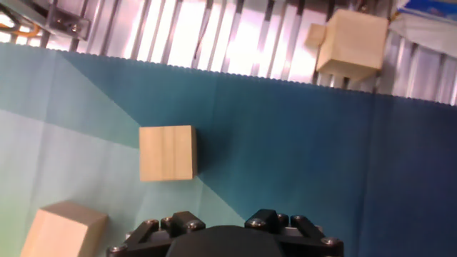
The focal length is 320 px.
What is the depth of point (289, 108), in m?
0.410
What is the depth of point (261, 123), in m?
0.409
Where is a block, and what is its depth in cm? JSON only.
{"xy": [167, 142], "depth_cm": 34.9}
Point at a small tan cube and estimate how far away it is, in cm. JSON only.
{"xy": [355, 34], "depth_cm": 35.9}
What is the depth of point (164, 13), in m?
0.412
